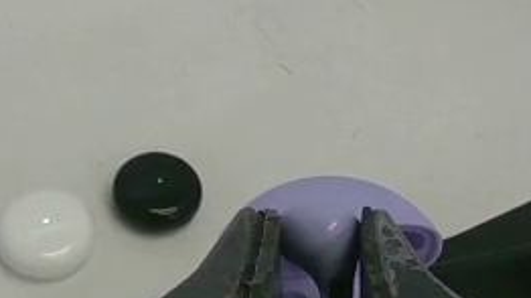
Please check if the black round case seen at (159, 189)'s width goes beyond 3 inches. Yes or no?

no

How far is the white round case seen at (41, 236) from where the picture was taken? Tell me briefly.

Roughly 15.6 inches from the viewpoint.

